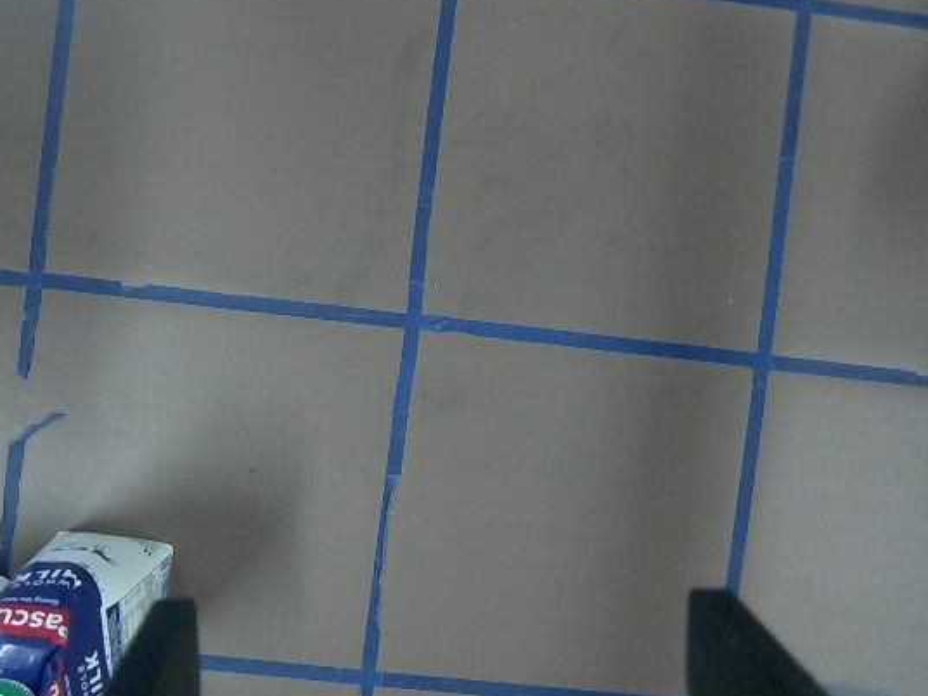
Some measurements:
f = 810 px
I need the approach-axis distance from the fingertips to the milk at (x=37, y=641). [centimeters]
18.9
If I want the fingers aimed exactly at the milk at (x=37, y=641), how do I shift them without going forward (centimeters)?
left: 16.5 / down: 10.8
